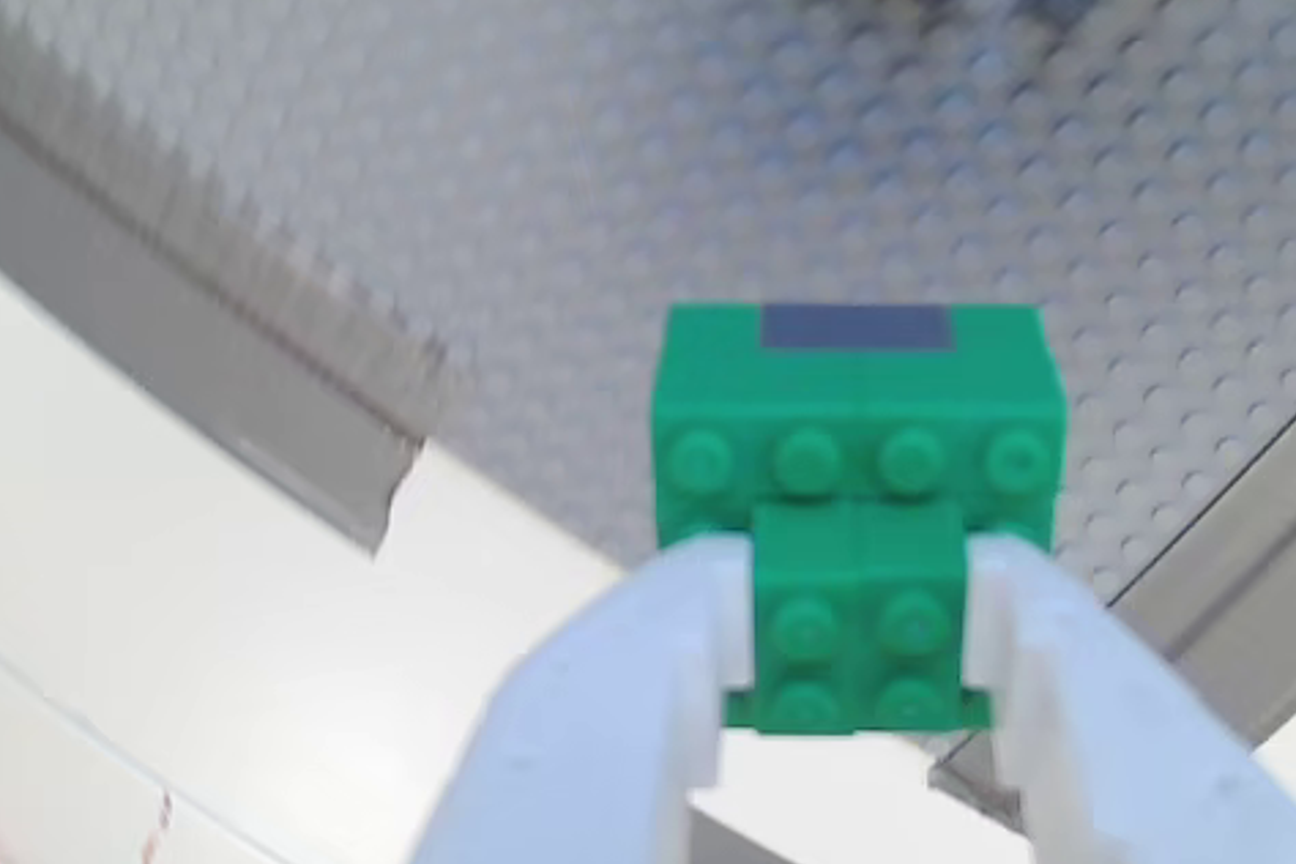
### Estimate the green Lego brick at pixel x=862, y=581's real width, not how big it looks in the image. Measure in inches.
0.6 in

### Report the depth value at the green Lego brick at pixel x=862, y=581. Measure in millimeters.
112 mm

